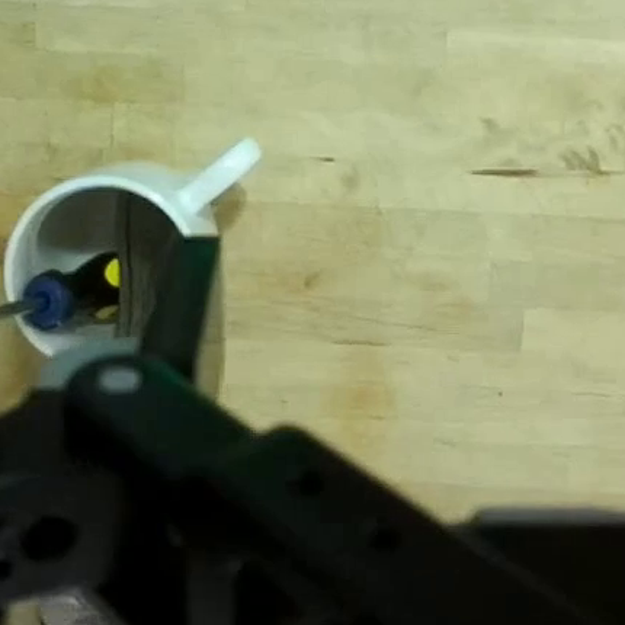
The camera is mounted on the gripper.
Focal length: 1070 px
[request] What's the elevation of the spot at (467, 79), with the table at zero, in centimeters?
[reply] 0.0 cm.
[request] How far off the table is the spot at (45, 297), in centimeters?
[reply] 10.4 cm.
